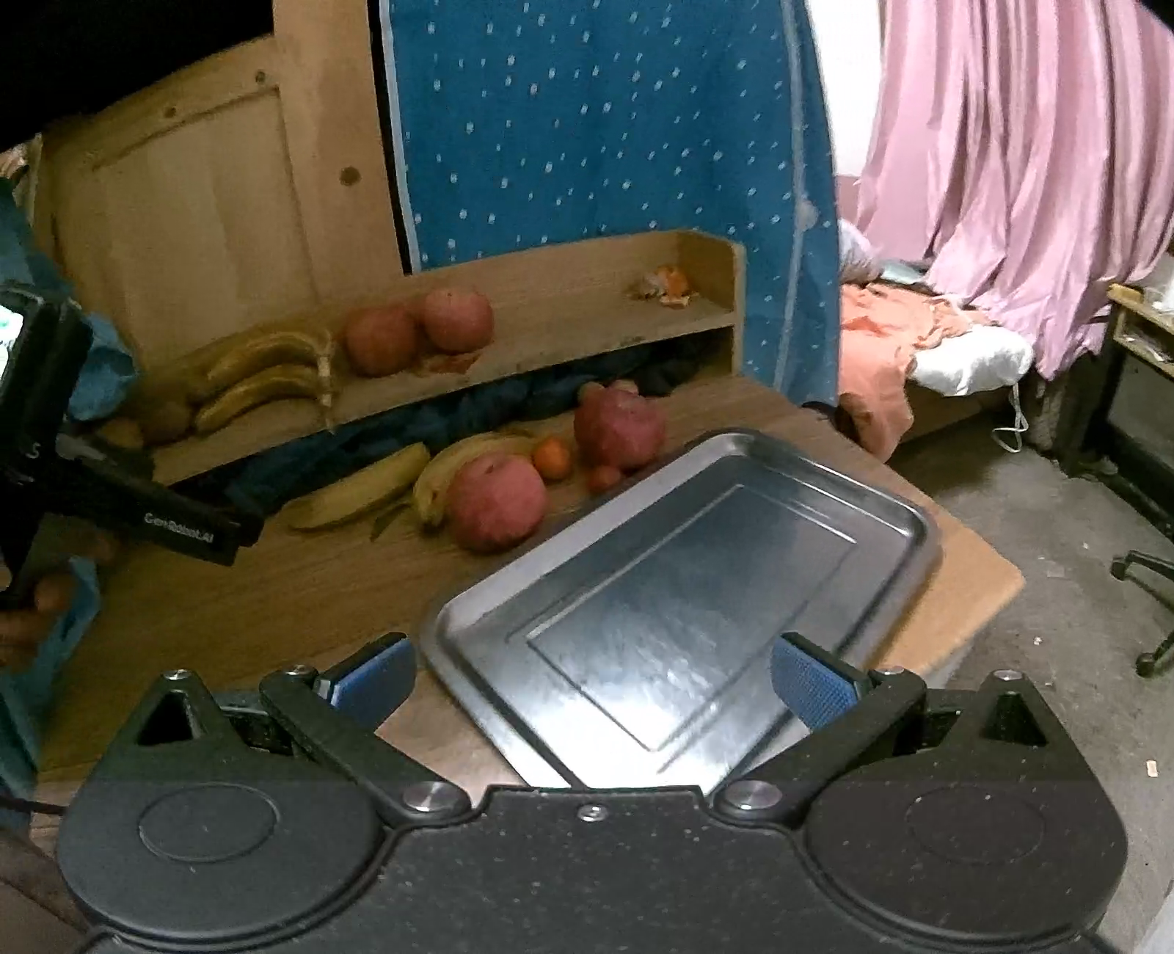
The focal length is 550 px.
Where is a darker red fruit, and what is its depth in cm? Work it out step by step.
Location: (621, 426)
Opposite edges: (575, 418), (664, 440)
Size in pixels = √((664 - 575)² + (440 - 418)²) = 92 px
Physical size ≈ 6.9 cm
Depth = focal length · physical size / size in pixels = 550 · 6.9 / 92 = 41.2 cm
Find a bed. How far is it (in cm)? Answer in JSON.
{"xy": [940, 353], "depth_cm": 129.1}
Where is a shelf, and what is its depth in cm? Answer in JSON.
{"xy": [558, 346], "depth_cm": 46.8}
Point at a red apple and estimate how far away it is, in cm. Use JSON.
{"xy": [497, 500], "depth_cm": 33.7}
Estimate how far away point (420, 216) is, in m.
0.45
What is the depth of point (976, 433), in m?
1.67
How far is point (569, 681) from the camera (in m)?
0.28
